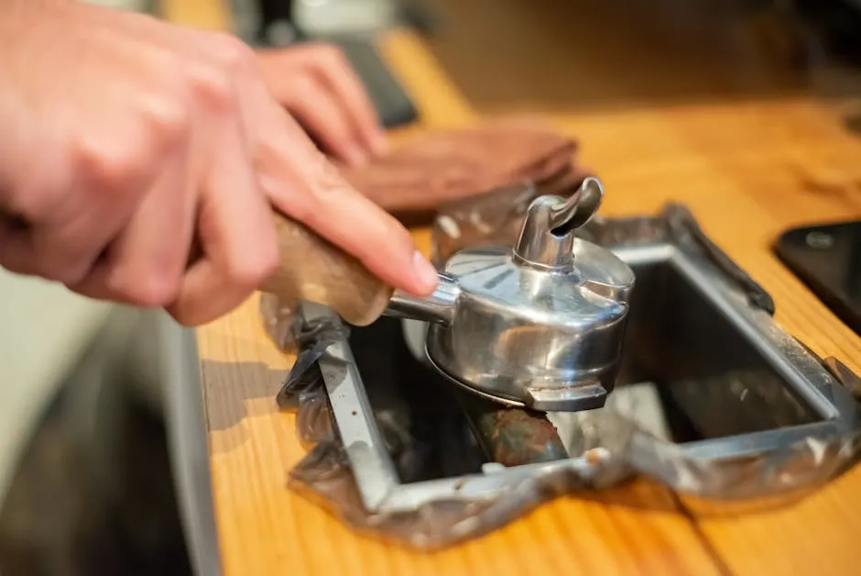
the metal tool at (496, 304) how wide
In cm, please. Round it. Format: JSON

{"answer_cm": 7}

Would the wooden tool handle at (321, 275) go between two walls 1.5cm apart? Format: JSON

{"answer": false}

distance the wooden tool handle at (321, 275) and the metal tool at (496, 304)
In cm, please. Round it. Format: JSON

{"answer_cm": 6}

